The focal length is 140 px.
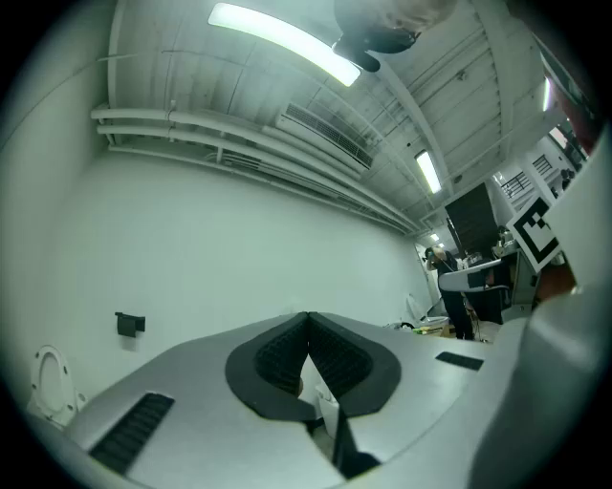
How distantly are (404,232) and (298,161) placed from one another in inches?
142.21

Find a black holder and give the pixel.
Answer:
(129, 324)

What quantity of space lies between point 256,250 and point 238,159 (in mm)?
1111

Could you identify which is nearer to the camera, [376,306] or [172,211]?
[172,211]

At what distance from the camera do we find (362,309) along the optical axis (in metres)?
1.767

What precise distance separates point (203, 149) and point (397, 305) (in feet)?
12.980

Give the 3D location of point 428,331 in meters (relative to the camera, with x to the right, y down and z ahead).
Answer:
(1.340, 0.983, 1.145)

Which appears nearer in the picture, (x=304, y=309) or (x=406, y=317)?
(x=304, y=309)

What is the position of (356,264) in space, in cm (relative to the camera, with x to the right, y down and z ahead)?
(74.3, 32.5, 207.6)

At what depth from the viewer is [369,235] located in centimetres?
267.9

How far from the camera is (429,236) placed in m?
4.866

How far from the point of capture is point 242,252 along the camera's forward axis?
1255mm

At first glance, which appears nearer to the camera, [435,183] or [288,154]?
[288,154]

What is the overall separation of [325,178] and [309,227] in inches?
28.37

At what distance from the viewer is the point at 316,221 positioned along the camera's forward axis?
1989mm

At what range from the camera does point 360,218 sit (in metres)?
2.770

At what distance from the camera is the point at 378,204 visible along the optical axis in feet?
8.698

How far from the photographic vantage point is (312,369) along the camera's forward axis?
1053mm
